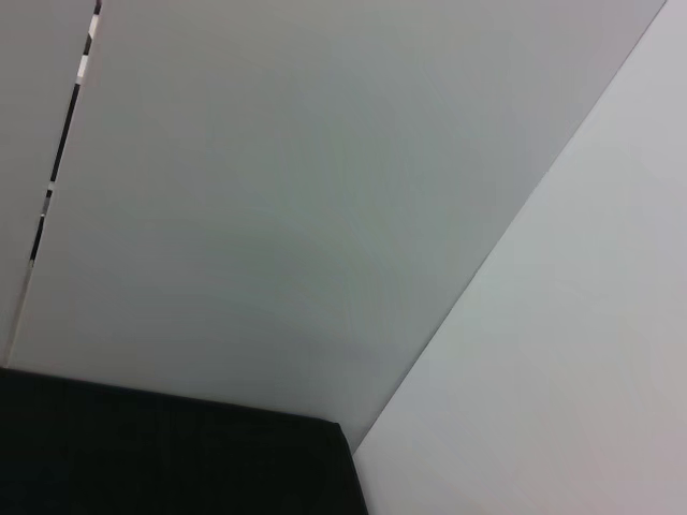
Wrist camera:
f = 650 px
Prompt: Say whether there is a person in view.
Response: No, nobody is visible.

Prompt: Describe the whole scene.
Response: Plain, pale grey and white flat surfaces fill most of the view, with a diagonal seam where two of them meet on the right. A narrow gap at the upper left shows bits of black and white behind it. A dark, nearly black surface or object covers the lower left corner.

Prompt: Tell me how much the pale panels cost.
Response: Can't tell from the photo.

Prompt: From point <107, 304>, how far is the point seen at <162, 452>, in inches? A rough figure will do.
Response: around 6 inches

